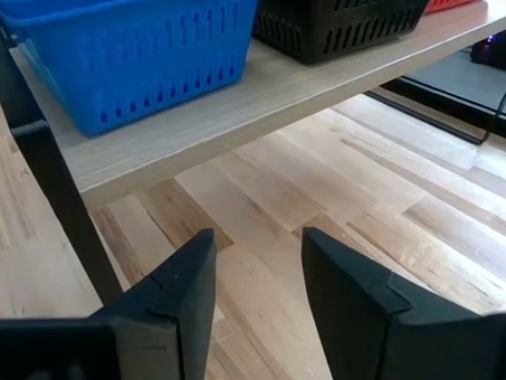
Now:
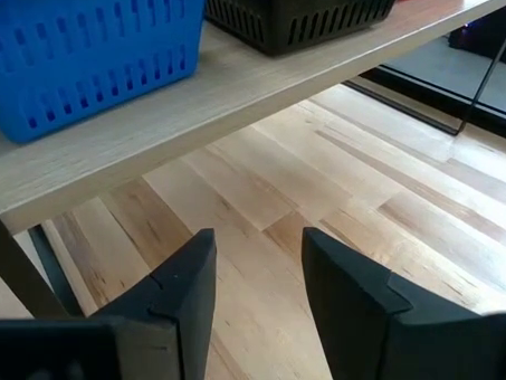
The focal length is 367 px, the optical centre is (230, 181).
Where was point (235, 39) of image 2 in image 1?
[273, 50]
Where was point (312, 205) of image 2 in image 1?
[338, 208]
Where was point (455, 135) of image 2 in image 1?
[479, 145]
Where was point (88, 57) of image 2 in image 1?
[153, 62]
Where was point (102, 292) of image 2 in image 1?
hidden
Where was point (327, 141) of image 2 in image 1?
[353, 149]
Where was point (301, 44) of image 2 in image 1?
[335, 53]
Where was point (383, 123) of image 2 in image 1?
[407, 133]
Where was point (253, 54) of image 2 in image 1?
[291, 62]
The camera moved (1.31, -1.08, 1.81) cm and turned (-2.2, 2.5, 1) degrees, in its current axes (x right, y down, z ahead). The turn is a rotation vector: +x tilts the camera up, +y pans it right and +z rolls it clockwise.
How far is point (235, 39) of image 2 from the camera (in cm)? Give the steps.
Same point in image 1: (273, 50)
Lens distortion: small
Without the rotation = (273, 50) rotated by (2.2, -2.5, -1) degrees = (255, 34)
Parallax in x = 255 - 235 = 20 px
Pixels from centre = 255 - 230 = 25 px
Depth = (focal length * move right - pixels from centre * move ahead) / parallax = (367 * 1.31 - 25 * 1.81) / 20 = (480.77 - 45.25) / 20 = 435.52 / 20 = 21.8 cm
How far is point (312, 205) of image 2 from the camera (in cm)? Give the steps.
Same point in image 1: (338, 208)
Lens distortion: small
Without the rotation = (338, 208) rotated by (2.2, -2.5, -1) degrees = (321, 192)
Parallax in y = 192 - 205 = -13 px
Pixels from centre = 192 - 181 = 11 px
Depth = (focal length * move down - pixels from centre * move ahead) / parallax = (367 * (-1.08) - 11 * 1.81) / (-13) = (-396.36 - 19.91) / (-13) = -416.27 / (-13) = 32.0 cm
